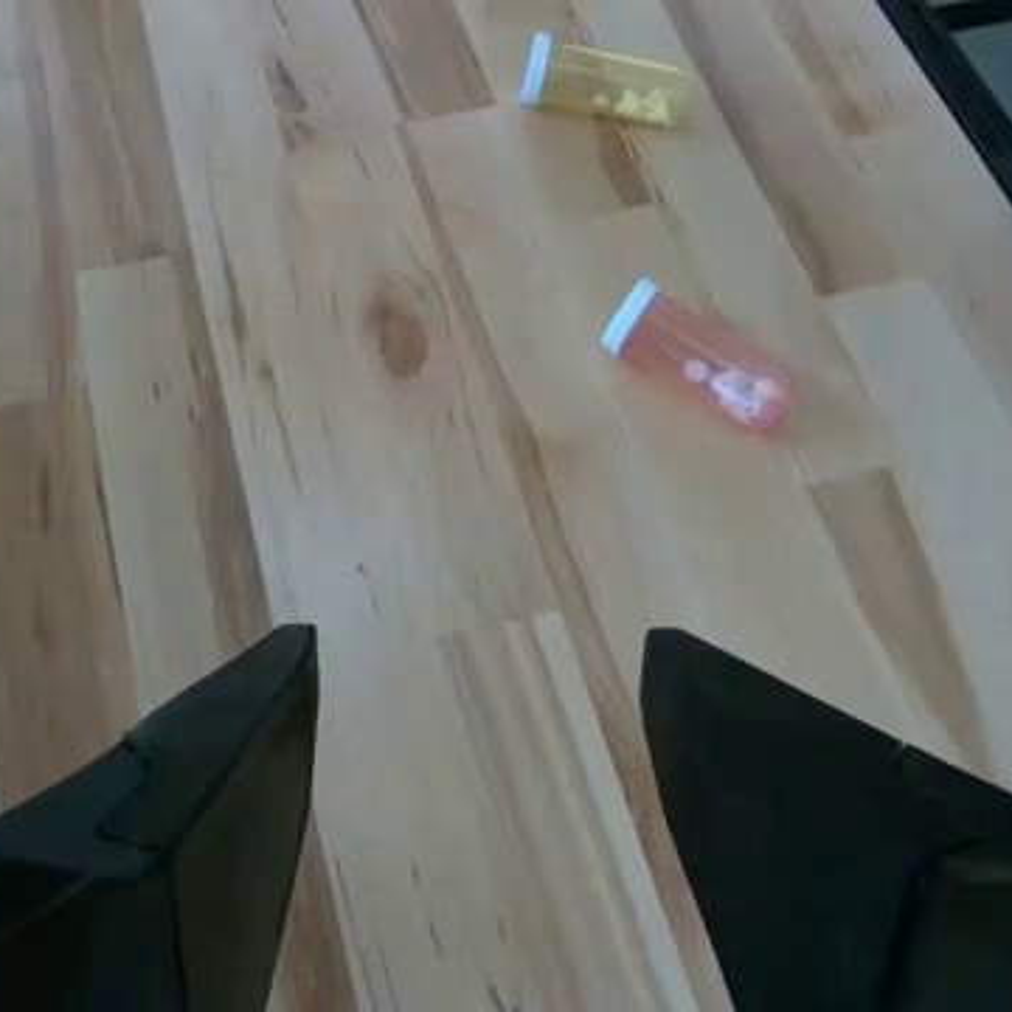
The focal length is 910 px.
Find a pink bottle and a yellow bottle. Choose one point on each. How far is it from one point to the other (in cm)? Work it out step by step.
Pink bottle: at (673, 341), depth ≈ 31.6 cm
Yellow bottle: at (591, 82), depth ≈ 37.0 cm
Gap across the image ≈ 11.8 cm
Depth gap = 37.0 − 31.6 = 5.4 cm
Straight-line distance = √(gap across the image² + depth gap²) = √(11.8² + 5.4²) = 13.0 cm
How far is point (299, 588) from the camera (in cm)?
28.8
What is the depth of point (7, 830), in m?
0.061
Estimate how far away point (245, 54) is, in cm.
37.8
